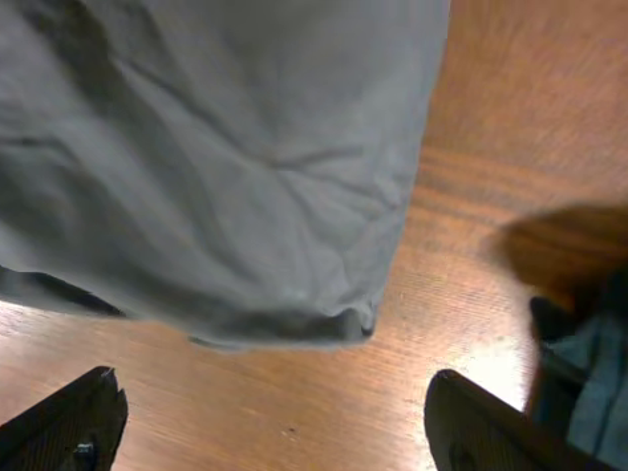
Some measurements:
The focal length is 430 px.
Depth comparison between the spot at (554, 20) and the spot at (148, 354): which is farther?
spot at (148, 354)
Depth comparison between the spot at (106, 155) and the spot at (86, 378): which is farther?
spot at (106, 155)
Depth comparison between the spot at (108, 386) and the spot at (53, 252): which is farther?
spot at (53, 252)
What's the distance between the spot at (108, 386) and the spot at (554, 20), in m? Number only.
0.214
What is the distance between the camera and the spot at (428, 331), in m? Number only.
0.225
